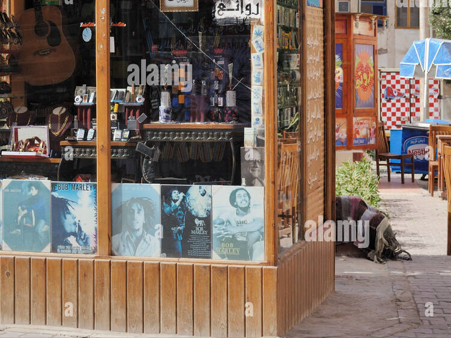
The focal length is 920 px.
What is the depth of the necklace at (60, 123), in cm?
739.3
